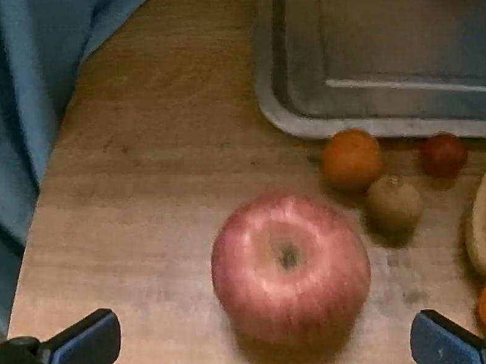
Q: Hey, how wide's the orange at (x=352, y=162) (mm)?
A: 32 millimetres.
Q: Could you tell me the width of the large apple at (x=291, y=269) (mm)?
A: 62 millimetres.
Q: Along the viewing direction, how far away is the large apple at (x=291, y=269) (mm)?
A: 167 millimetres.
